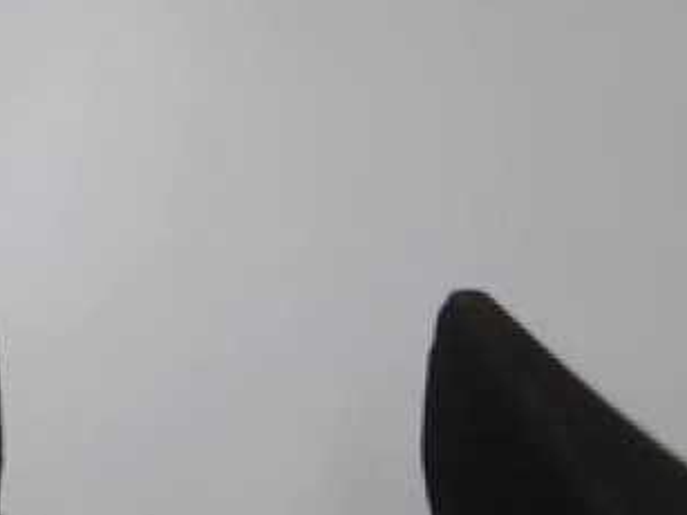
What is the distance between the camera and the spot at column 119, row 451?

12.2 inches

What is the distance between the camera and the spot at column 636, row 23?

14.7 inches

What is the distance between the camera and the spot at column 520, row 460?

3.8 inches

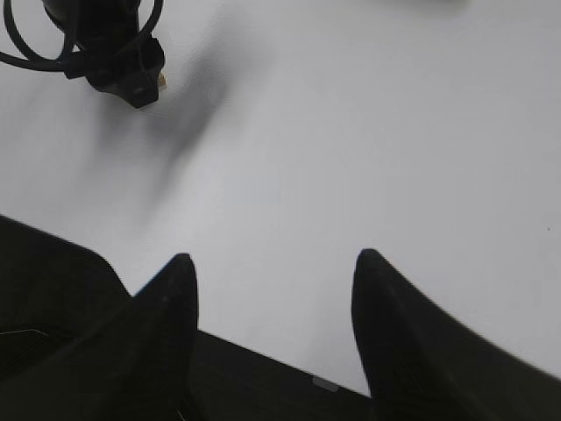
What is the distance between the camera and the spot at column 317, row 223?

13.4 inches

What is the distance between the camera and the spot at column 24, row 91?

14.1 inches

What is the distance between the camera and the spot at column 208, row 35?

15.6 inches

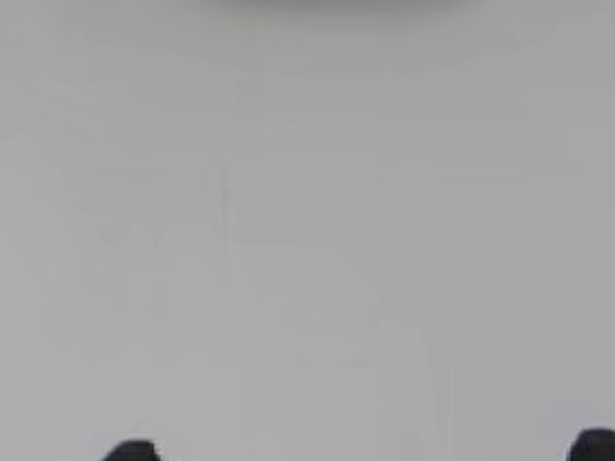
What is the distance between the camera and the spot at column 413, row 214?

17.4 inches

What is the distance between the camera and the spot at column 573, row 335?

15.8 inches

What is the distance between the camera and the spot at column 190, row 154?

18.3 inches

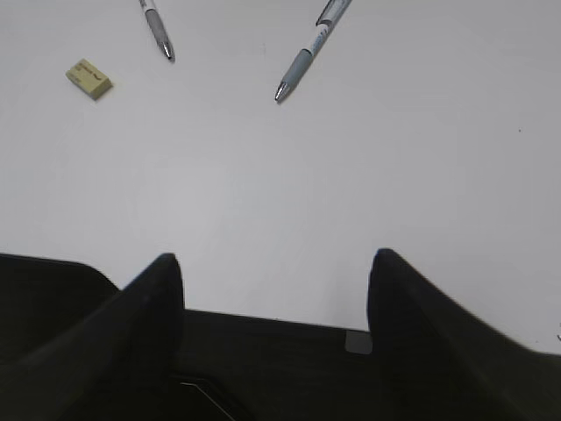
What is the distance between the camera and the spot at column 331, row 190?

13.2 inches

What is the distance between the camera and the spot at column 60, row 71?

14.9 inches

What is the distance between the camera and the spot at column 471, row 285?

12.2 inches

